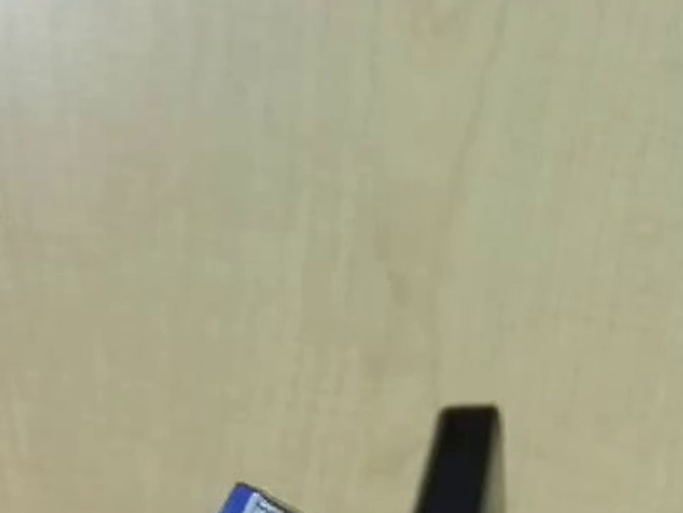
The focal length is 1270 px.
Operator: Could you check if pixel (72, 393) is closer to the camera than 14 in?
Robot: no
Operator: Let me check the distance from pixel (72, 393) to pixel (393, 272). Answer in a sentence.
Robot: Measured point to point, pixel (72, 393) and pixel (393, 272) are 6.1 in apart.
Operator: How much distance lies between pixel (657, 326) and pixel (70, 33), point to point? Answer in a sentence.
Robot: A string stretched from pixel (657, 326) to pixel (70, 33) would measure 10.2 in.
Operator: How far does pixel (344, 322) lie from the point of view of this shot? Answer in a sentence.
Robot: The camera is separated from pixel (344, 322) by 21.6 in.
Operator: Is the separation between pixel (663, 119) and the camera under 35 in?
Robot: yes
Operator: dist pixel (663, 119) to pixel (344, 322)? Answer in a sentence.
Robot: Pixel (663, 119) and pixel (344, 322) are 6.2 in apart.
